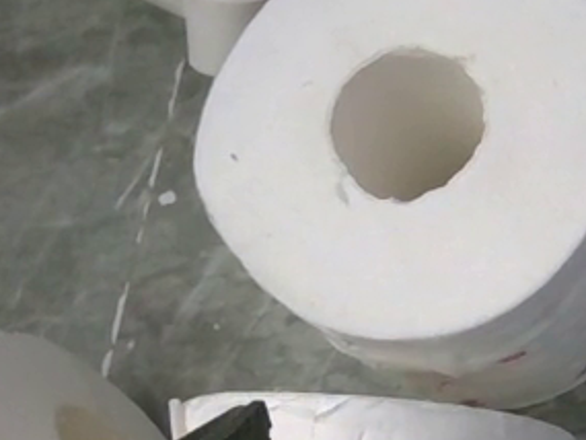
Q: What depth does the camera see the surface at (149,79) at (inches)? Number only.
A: 16
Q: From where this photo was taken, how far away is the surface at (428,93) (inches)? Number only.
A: 9
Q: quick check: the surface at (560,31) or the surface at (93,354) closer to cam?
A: surface at (560,31)
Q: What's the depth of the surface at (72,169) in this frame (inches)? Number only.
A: 16
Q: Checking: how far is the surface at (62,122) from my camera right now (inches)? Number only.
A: 16
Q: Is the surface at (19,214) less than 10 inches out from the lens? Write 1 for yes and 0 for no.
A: 0
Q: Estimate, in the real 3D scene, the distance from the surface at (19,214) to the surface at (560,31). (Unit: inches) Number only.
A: 11
